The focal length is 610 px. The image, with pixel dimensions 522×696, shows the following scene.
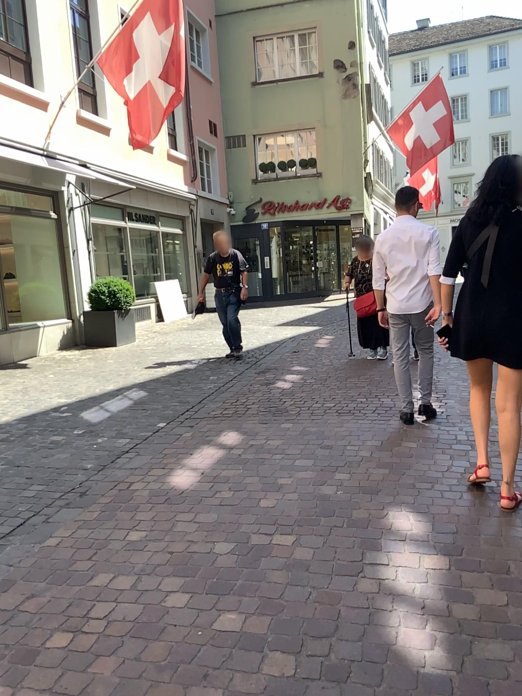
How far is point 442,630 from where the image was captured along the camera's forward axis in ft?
6.89

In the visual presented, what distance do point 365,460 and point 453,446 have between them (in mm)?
657

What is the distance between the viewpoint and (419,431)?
4.38 m

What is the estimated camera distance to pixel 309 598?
7.63ft

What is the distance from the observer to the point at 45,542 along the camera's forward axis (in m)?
2.98

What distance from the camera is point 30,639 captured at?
2.20 meters

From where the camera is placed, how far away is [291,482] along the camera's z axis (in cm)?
353

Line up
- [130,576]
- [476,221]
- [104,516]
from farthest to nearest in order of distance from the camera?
[104,516], [476,221], [130,576]

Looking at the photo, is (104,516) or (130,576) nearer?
(130,576)

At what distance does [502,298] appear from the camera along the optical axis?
9.40 ft

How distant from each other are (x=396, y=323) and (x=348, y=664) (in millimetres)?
2995

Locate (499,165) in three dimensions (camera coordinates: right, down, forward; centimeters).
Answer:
(110, -84, 280)

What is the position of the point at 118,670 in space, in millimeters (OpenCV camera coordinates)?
(-467, 1058, 1987)

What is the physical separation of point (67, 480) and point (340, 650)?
2.39m

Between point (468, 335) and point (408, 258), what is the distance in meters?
1.52

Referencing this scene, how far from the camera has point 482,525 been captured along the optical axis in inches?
113

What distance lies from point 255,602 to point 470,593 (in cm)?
83

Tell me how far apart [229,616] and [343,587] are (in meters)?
0.47

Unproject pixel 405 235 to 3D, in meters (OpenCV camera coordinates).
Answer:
(1.05, -0.82, 4.42)

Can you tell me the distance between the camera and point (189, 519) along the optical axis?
3114mm

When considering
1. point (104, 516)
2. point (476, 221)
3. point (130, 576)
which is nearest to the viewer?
point (130, 576)

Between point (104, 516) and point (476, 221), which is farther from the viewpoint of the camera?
point (104, 516)
